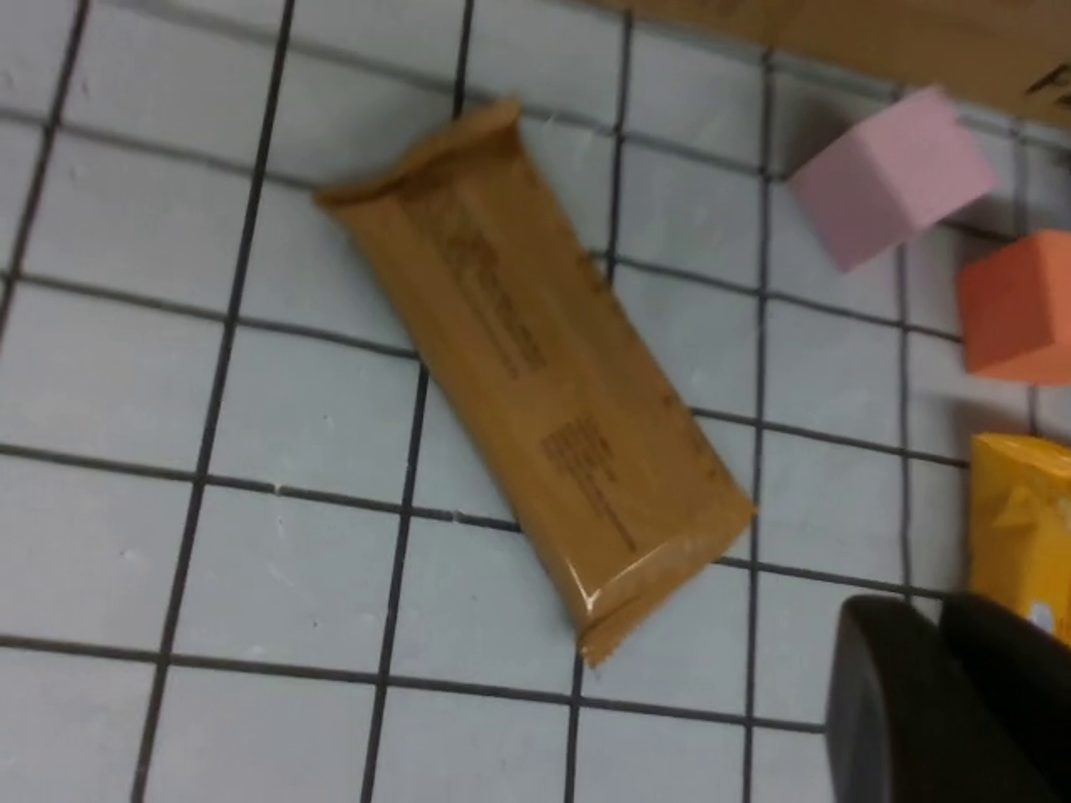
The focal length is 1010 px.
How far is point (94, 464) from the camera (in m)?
0.230
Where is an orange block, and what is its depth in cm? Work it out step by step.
Location: (1013, 291)
Edges: (1014, 243), (1014, 380)
Span in the image = 380 - 243 = 137 px
Physical span ~ 4.2 cm
Depth = focal length * physical span / span in the image = 1010 * 4.2 / 137 = 31.0 cm
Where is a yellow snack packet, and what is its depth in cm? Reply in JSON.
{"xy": [1021, 475], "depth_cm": 29.9}
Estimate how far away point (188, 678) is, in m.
0.226
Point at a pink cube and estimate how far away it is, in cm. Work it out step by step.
Location: (909, 166)
Edges: (859, 125), (921, 230)
Span in the image = sqrt((921 - 859)**2 + (230 - 125)**2) = 122 px
Physical span ~ 3.5 cm
Depth = focal length * physical span / span in the image = 1010 * 3.5 / 122 = 29.0 cm
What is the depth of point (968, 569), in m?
0.306
